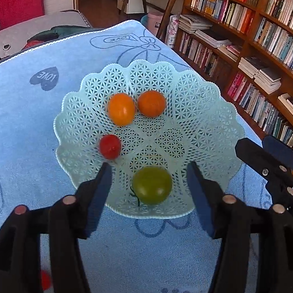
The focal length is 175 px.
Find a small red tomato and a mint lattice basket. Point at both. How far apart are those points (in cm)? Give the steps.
Small red tomato: pixel (110, 146), depth ≈ 19.4 cm
Mint lattice basket: pixel (208, 110), depth ≈ 23.7 cm
Gap across the image ≈ 13.5 cm
Depth gap = 23.7 - 19.4 = 4.3 cm
Straight-line distance = √(gap across the image² + depth gap²) = √(13.5² + 4.3²) = 14.2 cm
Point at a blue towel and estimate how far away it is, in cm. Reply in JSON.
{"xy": [9, 132], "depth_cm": 20.8}
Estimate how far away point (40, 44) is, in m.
0.38
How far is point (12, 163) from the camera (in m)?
0.18
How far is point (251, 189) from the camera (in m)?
0.20
